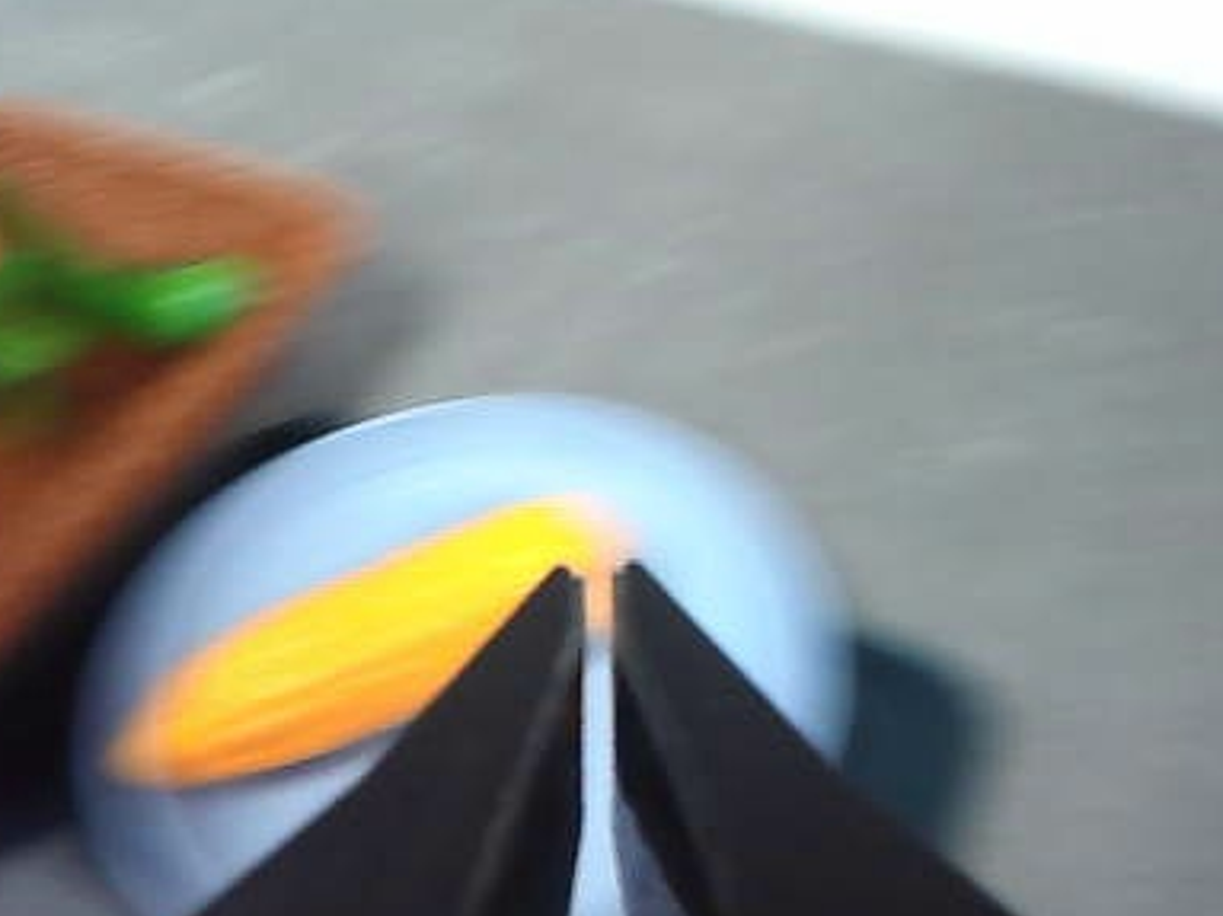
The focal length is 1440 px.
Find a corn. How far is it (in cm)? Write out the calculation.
Position in the image: (343, 662)
Edge pixels: (109, 765), (617, 540)
Span in the image = √((617 − 109)² + (765 − 540)²) = 556 px
Real span ≈ 15.5 cm
Distance = focal length × real span ÷ span in the image = 1440 × 15.5 ÷ 556 = 40.1 cm
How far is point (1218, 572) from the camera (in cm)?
47.8
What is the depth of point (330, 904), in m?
0.07
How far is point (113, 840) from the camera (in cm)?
39.4
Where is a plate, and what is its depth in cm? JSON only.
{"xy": [378, 486], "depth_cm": 47.4}
